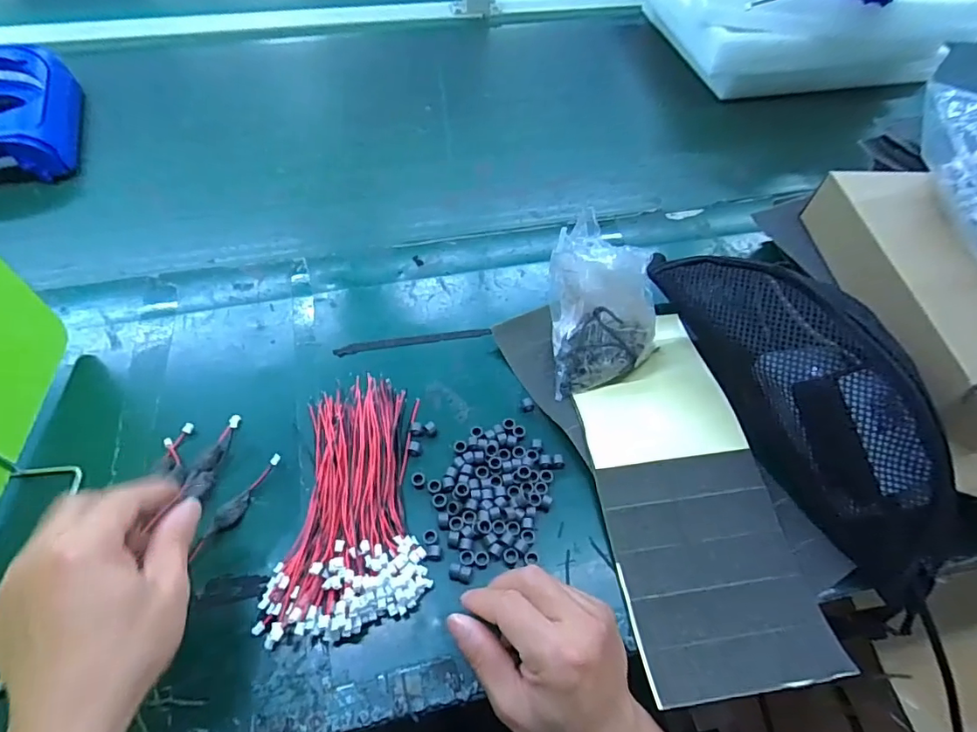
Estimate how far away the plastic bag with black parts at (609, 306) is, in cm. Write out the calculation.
Edges: (591, 211), (600, 387)
True span ≈ 14.5 cm
Apparent span = sqrt((600 - 591)^2 + (387 - 211)^2) = 176 px
Focal length ≈ 520 px
Distance = focal length * true span / apparent span = 520 * 14.5 / 176 = 42.8 cm
